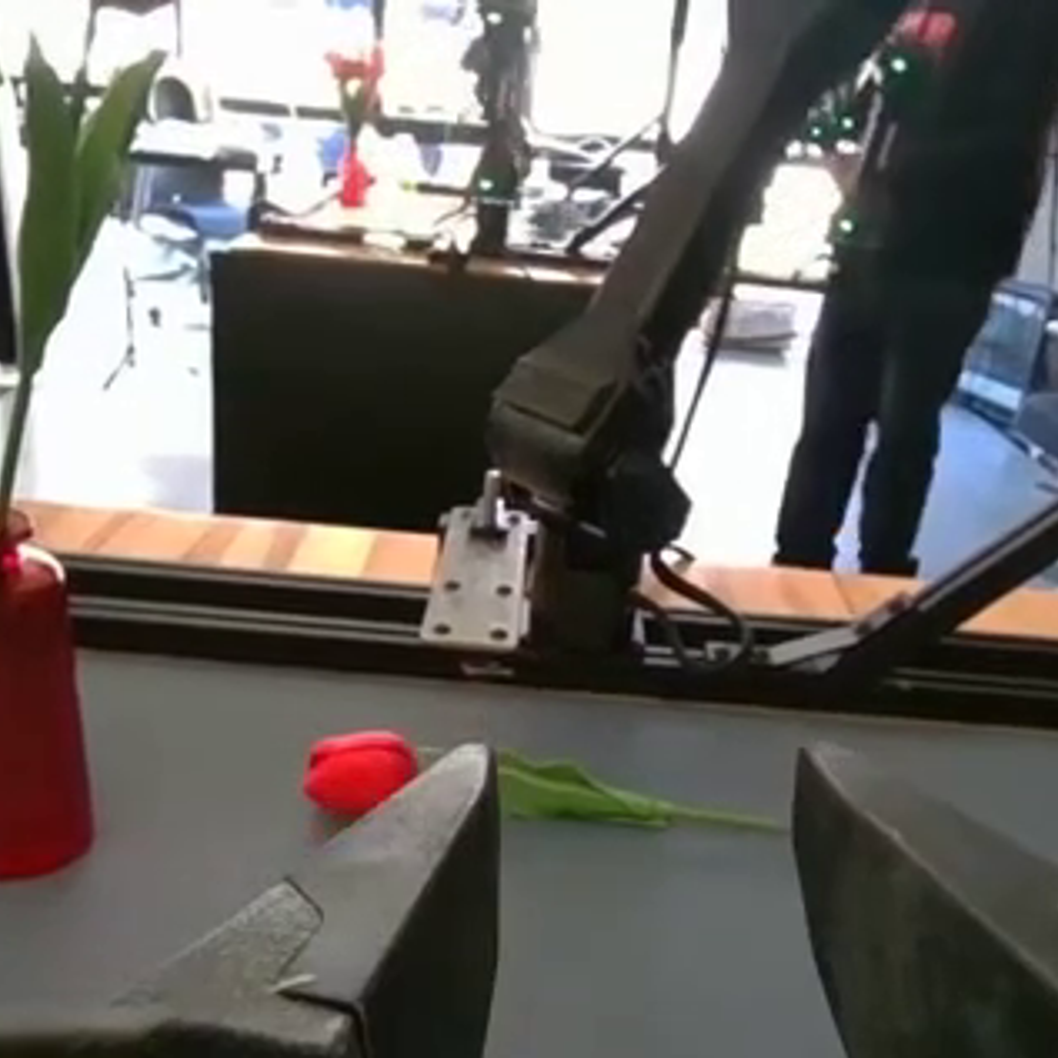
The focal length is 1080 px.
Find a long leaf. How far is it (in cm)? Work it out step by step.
Pixel: (51, 135)
Opposite edges: (48, 65), (48, 338)
Size in the image = 338 - 65 = 273 px
Real size ≈ 8.1 cm
Depth = focal length × real size / size in the image = 1080 × 8.1 / 273 = 32.0 cm
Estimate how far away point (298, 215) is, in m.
1.857
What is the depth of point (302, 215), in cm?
186.1
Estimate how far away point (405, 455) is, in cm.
169.7
